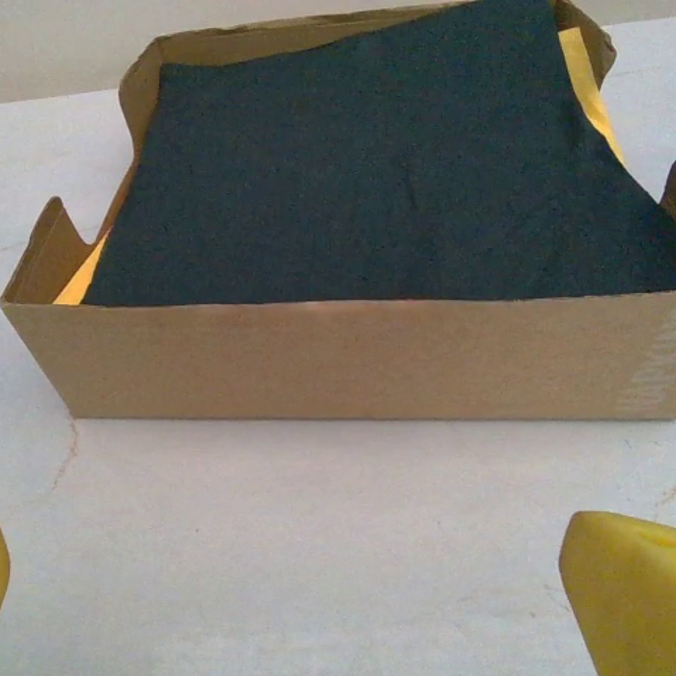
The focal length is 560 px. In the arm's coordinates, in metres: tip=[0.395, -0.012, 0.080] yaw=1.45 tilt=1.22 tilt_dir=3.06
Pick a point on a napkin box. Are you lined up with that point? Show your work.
Napkin box: pixel (385, 338)
Where the gripper would land, going straight down: (308, 654)
Error right in the picture ≈ 0.026 m
Error up in the picture ≈ 0.065 m
Picture right, in the arm's axes = (cos(yaw), sin(yaw)) = (cos(1.45), sin(1.45)) = (0.121, 0.993)
Picture up, in the arm's axes = (-sin(yaw), cos(yaw)) = (-0.993, 0.121)
Move = error right × picture right + error up × picture up = 0.026 × (0.121, 0.993) + 0.065 × (-0.993, 0.121) = (-0.061, 0.034) m
Goal = tip + move = (0.395, -0.012) + (-0.061, 0.034) = (0.334, 0.022) m
Length of the move = √((-0.061)² + 0.034²) = 0.070 m
Lined up (within 0.02 m)? 0.070 ≥ 0.02, so no
